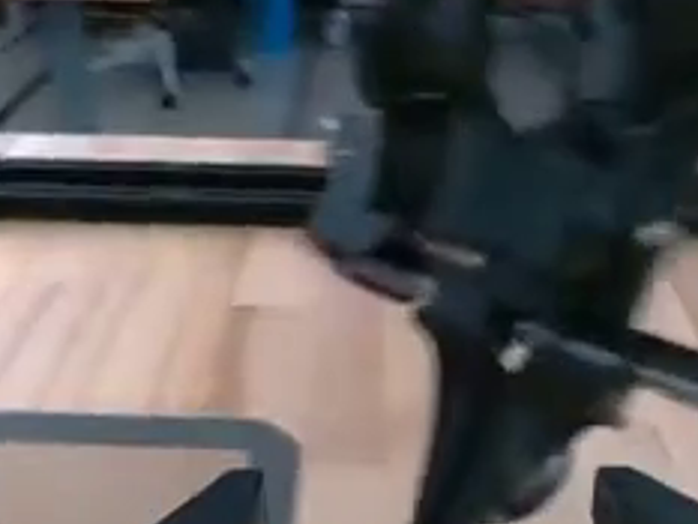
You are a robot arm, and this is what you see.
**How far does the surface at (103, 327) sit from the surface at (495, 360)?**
Approximately 31.0 cm.

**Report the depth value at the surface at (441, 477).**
The depth is 32.5 cm.

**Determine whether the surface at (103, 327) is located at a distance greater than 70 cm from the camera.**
No.

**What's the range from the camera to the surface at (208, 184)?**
Somewhere near 74.0 cm.

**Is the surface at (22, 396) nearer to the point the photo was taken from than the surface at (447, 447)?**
No.

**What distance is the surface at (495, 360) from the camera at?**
I'd estimate 32.2 cm.

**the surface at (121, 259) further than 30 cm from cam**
Yes.

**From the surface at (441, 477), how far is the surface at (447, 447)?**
Close to 1.0 cm.

